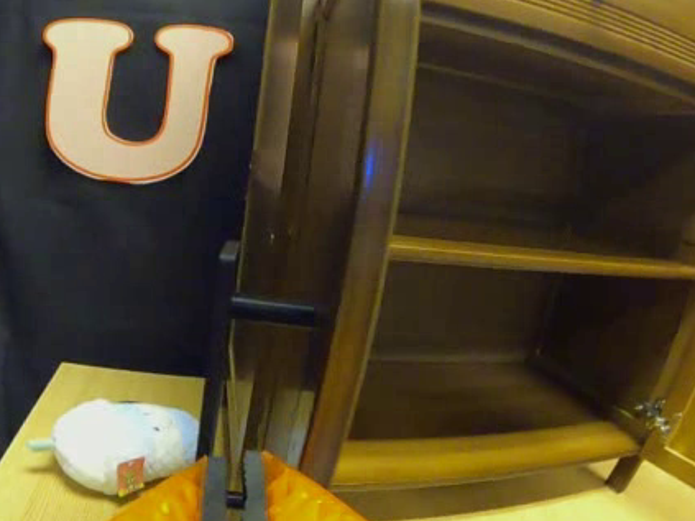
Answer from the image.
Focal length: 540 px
Prompt: Give the depth of the point at [521, 145] relative to the camera.
A. 51.4 in B. 33.4 in
Response: B

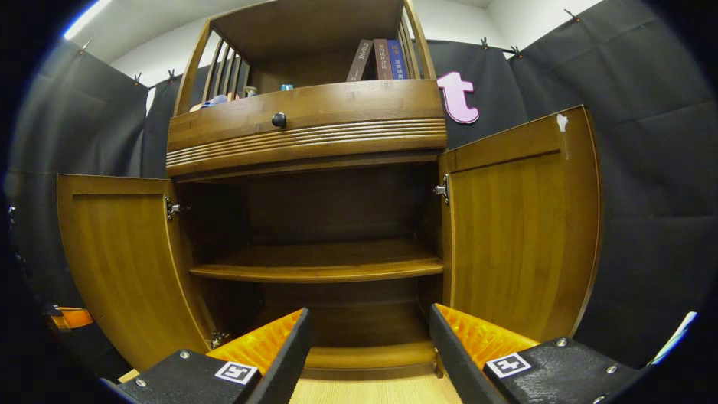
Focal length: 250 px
Prompt: Give the depth of the point at [390, 214] relative to the camera.
A. 31.8 in B. 61.7 in
Response: A

